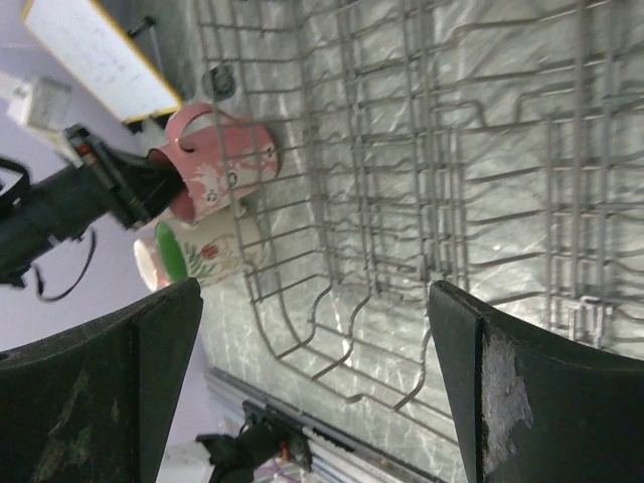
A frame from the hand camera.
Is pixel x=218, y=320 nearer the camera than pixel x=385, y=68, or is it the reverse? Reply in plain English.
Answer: pixel x=385, y=68
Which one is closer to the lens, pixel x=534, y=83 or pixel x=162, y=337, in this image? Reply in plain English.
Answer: That's pixel x=162, y=337.
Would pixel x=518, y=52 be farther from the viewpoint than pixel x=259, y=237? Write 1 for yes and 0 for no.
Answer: 0
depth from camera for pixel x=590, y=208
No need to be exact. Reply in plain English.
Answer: 0.24 meters, roughly.
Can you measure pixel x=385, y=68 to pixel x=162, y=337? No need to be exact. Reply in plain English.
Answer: Straight line: 0.28 meters.
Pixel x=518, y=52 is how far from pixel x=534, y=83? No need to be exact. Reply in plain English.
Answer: The distance is about 0.02 meters.
